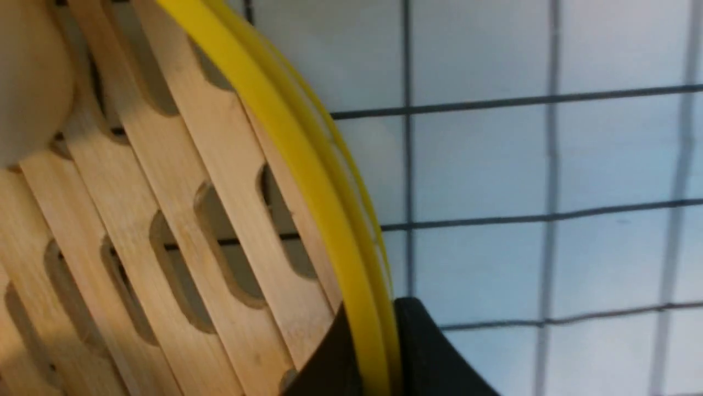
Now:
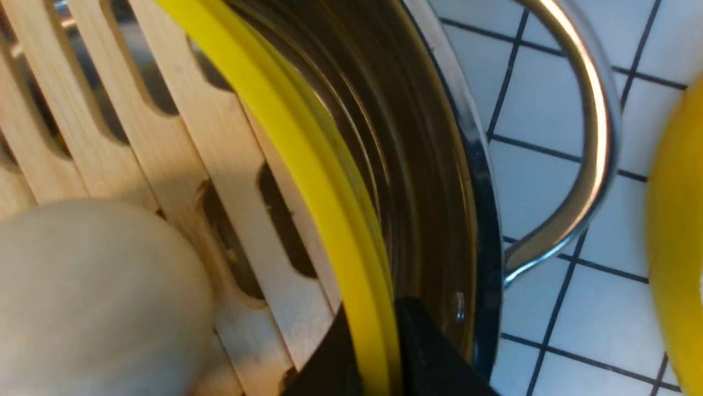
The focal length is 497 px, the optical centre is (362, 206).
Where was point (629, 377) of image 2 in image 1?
out of view
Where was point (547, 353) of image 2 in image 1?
out of view
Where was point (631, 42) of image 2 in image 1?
out of view
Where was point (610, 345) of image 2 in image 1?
out of view
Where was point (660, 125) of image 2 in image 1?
out of view
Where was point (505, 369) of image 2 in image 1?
out of view
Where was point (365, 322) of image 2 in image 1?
moved
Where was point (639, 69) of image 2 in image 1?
out of view
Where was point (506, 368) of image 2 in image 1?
out of view
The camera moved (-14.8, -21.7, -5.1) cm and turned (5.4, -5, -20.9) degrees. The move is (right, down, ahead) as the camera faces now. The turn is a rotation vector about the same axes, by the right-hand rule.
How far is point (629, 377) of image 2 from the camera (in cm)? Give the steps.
Match in image 1: out of view, so can't triangulate
Depth by eye ≈ 20.3 cm
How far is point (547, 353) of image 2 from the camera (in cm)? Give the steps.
Match in image 1: out of view, so can't triangulate
Depth by eye ≈ 20.5 cm
